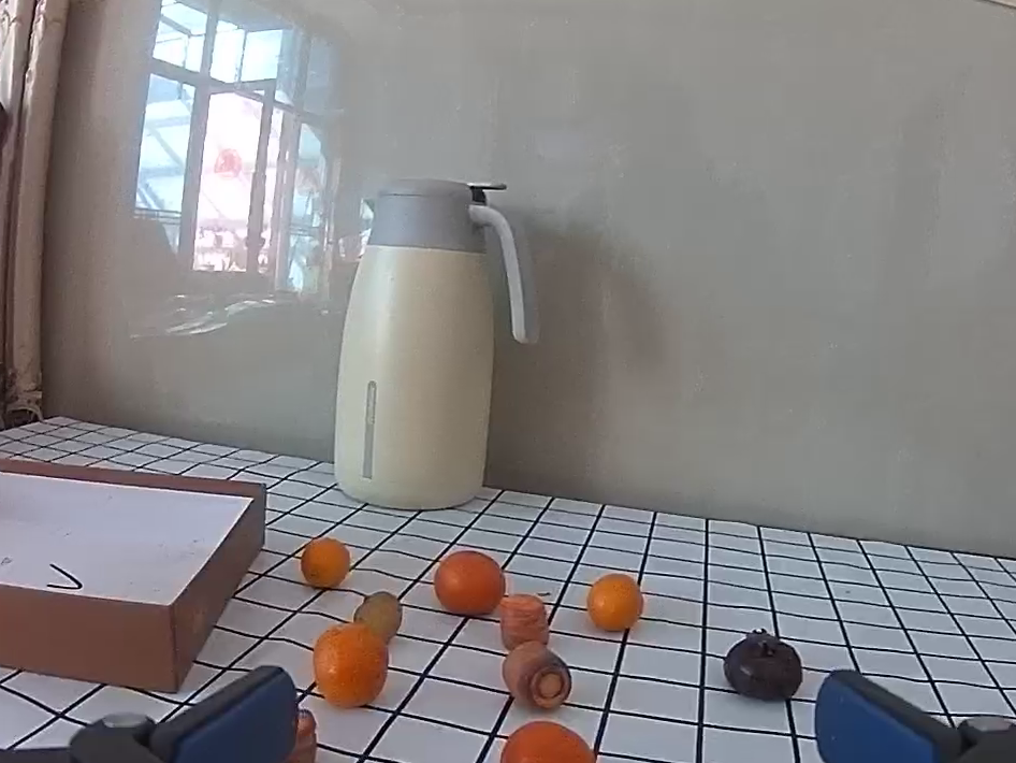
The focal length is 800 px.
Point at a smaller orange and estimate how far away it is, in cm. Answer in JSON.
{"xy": [349, 665], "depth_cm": 35.3}
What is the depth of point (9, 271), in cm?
80.3
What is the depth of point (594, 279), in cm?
73.7
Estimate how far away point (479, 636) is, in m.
0.460
